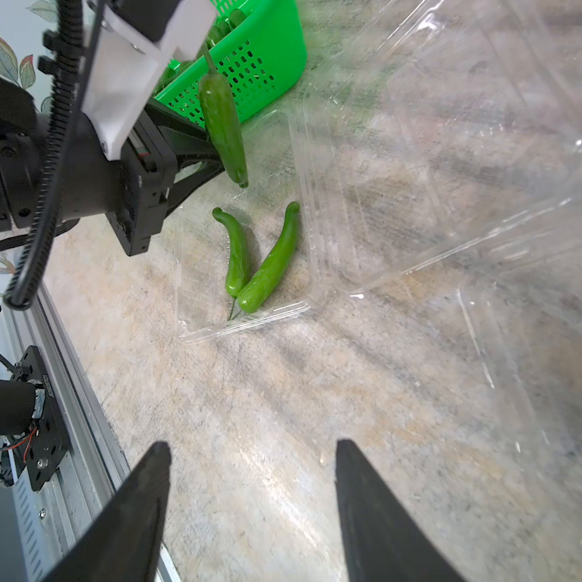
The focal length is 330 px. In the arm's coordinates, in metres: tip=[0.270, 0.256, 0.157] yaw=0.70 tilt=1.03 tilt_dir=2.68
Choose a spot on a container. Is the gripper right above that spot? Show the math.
Container: pixel (257, 204)
Spot straight below the gripper: (380, 455)
Error right in the picture: about -0.086 m
Error up in the picture: about 0.213 m
Picture right, in the arm's axes = (cos(yaw), sin(yaw)) = (cos(0.70), sin(0.70)) = (0.765, 0.644)
Picture up, in the arm's axes = (-sin(yaw), cos(yaw)) = (-0.644, 0.765)
Move = error right * picture right + error up * picture up = -0.086 * (0.765, 0.644) + 0.213 * (-0.644, 0.765) = (-0.203, 0.108) m
Target = tip + move = (0.270, 0.256) + (-0.203, 0.108) = (0.067, 0.364) m
Distance to move = sqrt((-0.203)^2 + 0.108^2) = 0.230 m
Lined up (within 0.02 m)? 0.230 >= 0.02, so no
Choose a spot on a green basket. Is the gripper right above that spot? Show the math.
Green basket: pixel (260, 55)
Spot straight below the gripper: (380, 455)
Error right in the picture: about -0.042 m
Error up in the picture: about 0.314 m
Picture right, in the arm's axes = (cos(yaw), sin(yaw)) = (cos(0.70), sin(0.70)) = (0.765, 0.644)
Picture up, in the arm's axes = (-sin(yaw), cos(yaw)) = (-0.644, 0.765)
Move = error right * picture right + error up * picture up = -0.042 * (0.765, 0.644) + 0.314 * (-0.644, 0.765) = (-0.234, 0.213) m
Target = tip + move = (0.270, 0.256) + (-0.234, 0.213) = (0.036, 0.469) m
Distance to move = sqrt((-0.234)^2 + 0.213^2) = 0.316 m
Lined up (within 0.02 m)? 0.316 >= 0.02, so no
